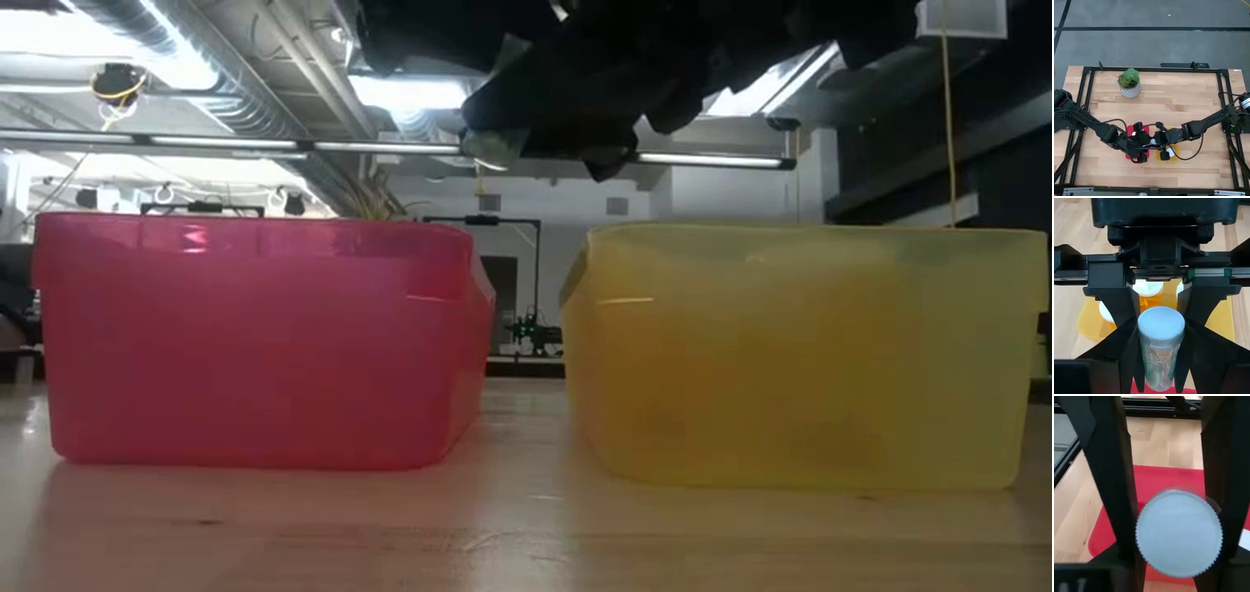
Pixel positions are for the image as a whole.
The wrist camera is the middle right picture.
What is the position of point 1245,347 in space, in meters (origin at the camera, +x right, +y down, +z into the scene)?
(0.139, 0.077, 0.266)

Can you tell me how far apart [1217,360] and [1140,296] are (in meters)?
0.179

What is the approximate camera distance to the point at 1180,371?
116 millimetres

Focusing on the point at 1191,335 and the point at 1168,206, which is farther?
the point at 1191,335

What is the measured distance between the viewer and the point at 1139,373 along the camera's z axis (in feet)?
0.383

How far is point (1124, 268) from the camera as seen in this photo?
0.111 meters

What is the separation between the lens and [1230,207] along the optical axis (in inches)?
2.69

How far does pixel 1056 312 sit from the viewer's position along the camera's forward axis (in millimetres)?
292

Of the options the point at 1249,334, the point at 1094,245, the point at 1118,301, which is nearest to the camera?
the point at 1118,301

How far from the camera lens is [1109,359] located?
0.059 metres

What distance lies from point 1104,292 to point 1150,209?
2.35 inches

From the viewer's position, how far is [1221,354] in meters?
0.063

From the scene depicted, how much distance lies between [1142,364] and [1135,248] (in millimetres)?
75

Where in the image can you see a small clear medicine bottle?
[1158,358]

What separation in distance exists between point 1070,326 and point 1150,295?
0.480 ft

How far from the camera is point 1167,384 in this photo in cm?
12.4

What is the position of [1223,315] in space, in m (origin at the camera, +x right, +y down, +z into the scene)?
(0.095, 0.026, 0.239)

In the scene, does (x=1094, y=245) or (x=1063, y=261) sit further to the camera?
(x=1094, y=245)
